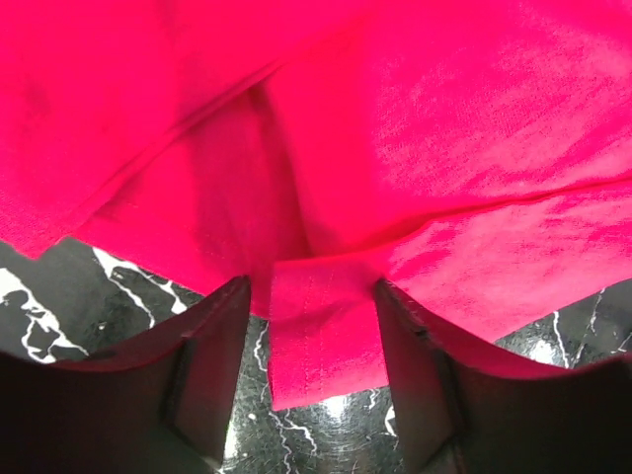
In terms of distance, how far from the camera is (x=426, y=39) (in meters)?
0.118

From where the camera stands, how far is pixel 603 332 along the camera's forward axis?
0.205 meters

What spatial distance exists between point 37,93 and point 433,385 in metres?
0.132

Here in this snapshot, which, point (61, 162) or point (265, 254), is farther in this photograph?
point (265, 254)

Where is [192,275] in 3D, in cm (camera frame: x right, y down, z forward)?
(-4.8, 1.3, 14.7)

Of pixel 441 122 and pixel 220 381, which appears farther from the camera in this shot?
pixel 441 122

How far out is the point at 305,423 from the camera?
0.663 ft

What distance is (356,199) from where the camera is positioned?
0.137 metres

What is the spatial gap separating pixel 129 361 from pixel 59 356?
0.120 metres

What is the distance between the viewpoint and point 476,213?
0.150 meters

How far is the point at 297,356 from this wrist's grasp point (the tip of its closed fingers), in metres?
0.028

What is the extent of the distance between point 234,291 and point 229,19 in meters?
0.083

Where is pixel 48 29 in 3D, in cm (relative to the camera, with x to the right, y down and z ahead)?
(-7.4, -5.9, 10.6)

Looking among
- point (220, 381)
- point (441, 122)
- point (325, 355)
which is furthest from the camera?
point (325, 355)

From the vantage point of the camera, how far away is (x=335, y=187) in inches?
5.25

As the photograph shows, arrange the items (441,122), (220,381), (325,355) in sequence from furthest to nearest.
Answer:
1. (325,355)
2. (441,122)
3. (220,381)

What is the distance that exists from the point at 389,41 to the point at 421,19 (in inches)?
0.45

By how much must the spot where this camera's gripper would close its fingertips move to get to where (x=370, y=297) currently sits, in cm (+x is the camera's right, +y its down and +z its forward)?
(2.3, 0.3, 0.1)

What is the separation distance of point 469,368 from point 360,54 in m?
0.095

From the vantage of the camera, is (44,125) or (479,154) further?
(479,154)

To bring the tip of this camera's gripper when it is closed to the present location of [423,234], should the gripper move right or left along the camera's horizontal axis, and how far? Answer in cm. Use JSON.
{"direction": "right", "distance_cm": 4.2}

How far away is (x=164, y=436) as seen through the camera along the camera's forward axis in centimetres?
7.1

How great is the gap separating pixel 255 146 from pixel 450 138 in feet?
0.224

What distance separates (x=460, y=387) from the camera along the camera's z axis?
0.065 m

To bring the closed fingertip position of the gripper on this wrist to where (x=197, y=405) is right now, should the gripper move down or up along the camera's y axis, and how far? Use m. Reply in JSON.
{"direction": "down", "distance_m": 0.019}

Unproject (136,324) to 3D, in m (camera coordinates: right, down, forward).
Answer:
(-0.075, 0.035, 0.160)

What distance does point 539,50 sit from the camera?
0.126m
